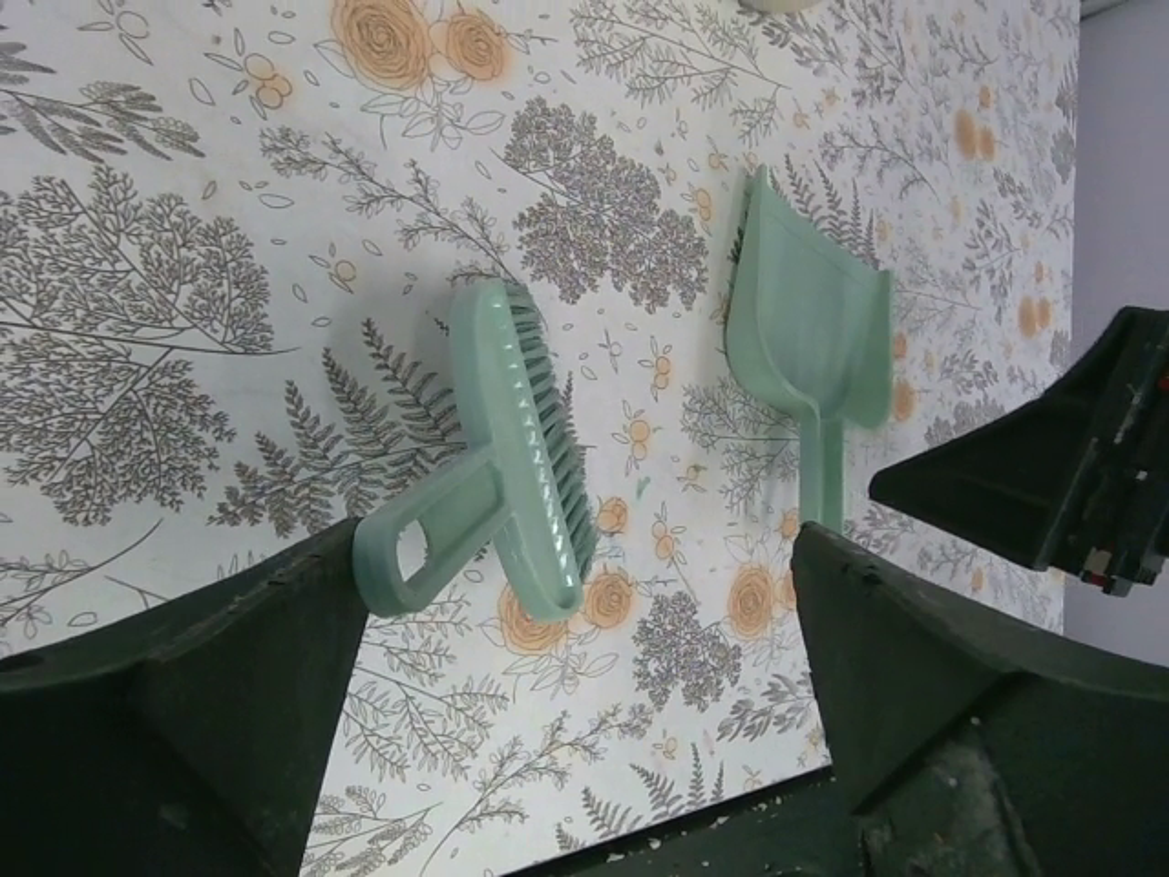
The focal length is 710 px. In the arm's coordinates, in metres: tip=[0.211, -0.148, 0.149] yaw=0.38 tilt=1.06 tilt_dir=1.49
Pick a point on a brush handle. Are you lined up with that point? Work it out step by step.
Brush handle: at (457, 503)
Spot straight below the gripper: (458, 522)
Error right in the image ≈ 0.002 m
Error up in the image ≈ 0.005 m
Image right, in the arm's axes = (cos(yaw), sin(yaw)) = (cos(0.38), sin(0.38)) = (0.929, 0.371)
Image up, in the arm's axes = (-sin(yaw), cos(yaw)) = (-0.371, 0.929)
Move = error right × image right + error up × image up = 0.002 × (0.929, 0.371) + 0.005 × (-0.371, 0.929) = (0.000, 0.005) m
New position = tip + move = (0.211, -0.148) + (0.000, 0.005) = (0.211, -0.143) m
Length of the move = √(0.000² + 0.005²) = 0.005 m
Lined up (within 0.02 m)? 0.005 < 0.02, so yes
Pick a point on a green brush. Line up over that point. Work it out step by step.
Green brush: at (514, 492)
Spot straight below the gripper: (458, 522)
Error right in the image ≈ 0.032 m
Error up in the image ≈ 0.007 m
Image right, in the arm's axes = (cos(yaw), sin(yaw)) = (cos(0.38), sin(0.38)) = (0.929, 0.371)
Image up, in the arm's axes = (-sin(yaw), cos(yaw)) = (-0.371, 0.929)
Move = error right × image right + error up × image up = 0.032 × (0.929, 0.371) + 0.007 × (-0.371, 0.929) = (0.027, 0.018) m
New position = tip + move = (0.211, -0.148) + (0.027, 0.018) = (0.238, -0.130) m
Length of the move = √(0.027² + 0.018²) = 0.032 m
Lined up to begin with (within 0.02 m)? 0.032 ≥ 0.02, so no
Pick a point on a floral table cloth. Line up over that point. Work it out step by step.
Floral table cloth: at (252, 192)
Spot straight below the gripper: (458, 522)
Error right in the image ≈ -0.034 m
Error up in the image ≈ 0.107 m
Image right, in the arm's axes = (cos(yaw), sin(yaw)) = (cos(0.38), sin(0.38)) = (0.929, 0.371)
Image up, in the arm's axes = (-sin(yaw), cos(yaw)) = (-0.371, 0.929)
Move = error right × image right + error up × image up = -0.034 × (0.929, 0.371) + 0.107 × (-0.371, 0.929) = (-0.071, 0.087) m
New position = tip + move = (0.211, -0.148) + (-0.071, 0.087) = (0.140, -0.061) m
Length of the move = √((-0.071)² + 0.087²) = 0.112 m
Lined up to begin with (within 0.02 m)? 0.112 ≥ 0.02, so no
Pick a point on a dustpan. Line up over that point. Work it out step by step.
Dustpan: at (810, 320)
Spot straight below the gripper: (458, 522)
Error right in the image ≈ 0.284 m
Error up in the image ≈ 0.107 m
Image right, in the arm's axes = (cos(yaw), sin(yaw)) = (cos(0.38), sin(0.38)) = (0.929, 0.371)
Image up, in the arm's axes = (-sin(yaw), cos(yaw)) = (-0.371, 0.929)
Move = error right × image right + error up × image up = 0.284 × (0.929, 0.371) + 0.107 × (-0.371, 0.929) = (0.224, 0.205) m
New position = tip + move = (0.211, -0.148) + (0.224, 0.205) = (0.435, 0.057) m
Length of the move = √(0.224² + 0.205²) = 0.304 m
Lined up to begin with (within 0.02 m)? 0.304 ≥ 0.02, so no
